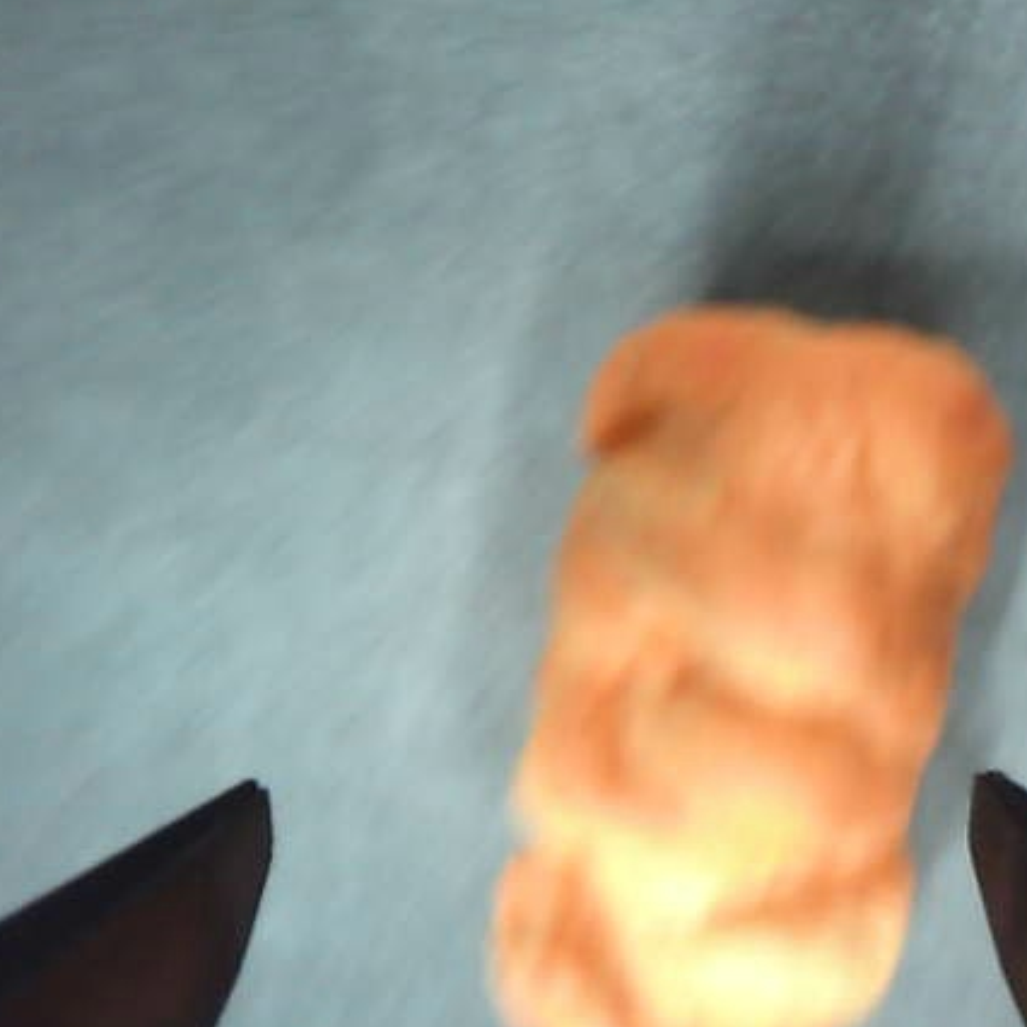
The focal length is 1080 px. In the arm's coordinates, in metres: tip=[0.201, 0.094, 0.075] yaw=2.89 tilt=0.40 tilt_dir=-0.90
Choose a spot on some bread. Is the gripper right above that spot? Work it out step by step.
Bread: at (746, 702)
Spot straight below the gripper: (648, 790)
Error right in the image ≈ 0.012 m
Error up in the image ≈ 0.011 m
Image right, in the arm's axes = (cos(yaw), sin(yaw)) = (cos(2.89), sin(2.89)) = (-0.969, 0.249)
Image up, in the arm's axes = (-sin(yaw), cos(yaw)) = (-0.249, -0.969)
Move = error right × image right + error up × image up = 0.012 × (-0.969, 0.249) + 0.011 × (-0.249, -0.969) = (-0.014, -0.008) m
Goal = tip + move = (0.201, 0.094) + (-0.014, -0.008) = (0.187, 0.086) m
Length of the move = √((-0.014)² + (-0.008)²) = 0.016 m
Lined up (within 0.02 m)? 0.016 < 0.02, so yes
